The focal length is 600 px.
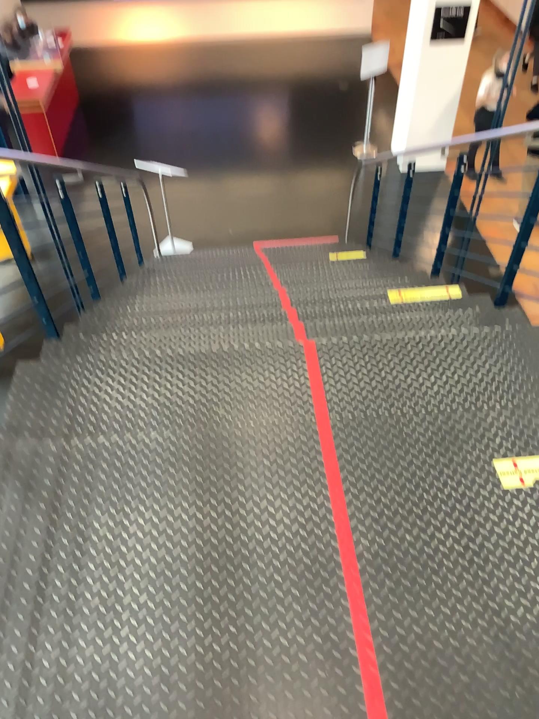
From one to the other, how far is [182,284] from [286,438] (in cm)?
222

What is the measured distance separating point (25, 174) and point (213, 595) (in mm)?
1891

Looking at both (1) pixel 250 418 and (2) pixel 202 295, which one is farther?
(2) pixel 202 295

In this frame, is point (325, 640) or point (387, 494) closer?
point (325, 640)

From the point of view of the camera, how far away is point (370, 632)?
161 centimetres

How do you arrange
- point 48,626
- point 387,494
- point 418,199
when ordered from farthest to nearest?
point 418,199, point 387,494, point 48,626

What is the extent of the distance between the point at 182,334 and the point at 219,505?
102 cm

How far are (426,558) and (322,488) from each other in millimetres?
370

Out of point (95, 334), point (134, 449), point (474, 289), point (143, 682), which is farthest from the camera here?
point (474, 289)

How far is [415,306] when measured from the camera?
287cm

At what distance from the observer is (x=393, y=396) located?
7.08 feet

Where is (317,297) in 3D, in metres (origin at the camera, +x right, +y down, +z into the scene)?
(0.27, -0.30, 3.27)

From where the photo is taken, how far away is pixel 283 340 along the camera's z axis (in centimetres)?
250

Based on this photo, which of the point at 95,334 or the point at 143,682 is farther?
the point at 95,334

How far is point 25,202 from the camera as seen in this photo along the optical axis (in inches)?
102

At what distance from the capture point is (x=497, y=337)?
2406mm

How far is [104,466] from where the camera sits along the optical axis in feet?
6.51

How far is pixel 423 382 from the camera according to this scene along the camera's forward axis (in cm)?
221

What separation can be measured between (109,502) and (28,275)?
1.17 m

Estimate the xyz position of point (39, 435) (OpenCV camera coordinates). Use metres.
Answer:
(-0.80, 0.29, 2.08)

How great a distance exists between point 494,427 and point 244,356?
96 centimetres

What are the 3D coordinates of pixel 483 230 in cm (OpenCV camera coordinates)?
(114, -64, 316)

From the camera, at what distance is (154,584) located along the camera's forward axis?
1.71m
